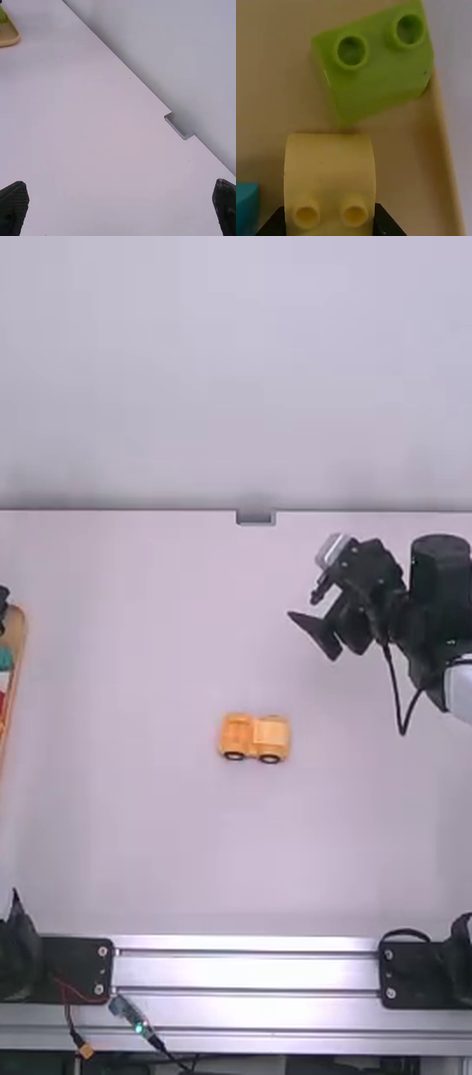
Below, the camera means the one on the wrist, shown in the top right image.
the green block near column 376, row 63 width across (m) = 0.034
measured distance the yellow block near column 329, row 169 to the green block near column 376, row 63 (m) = 0.037
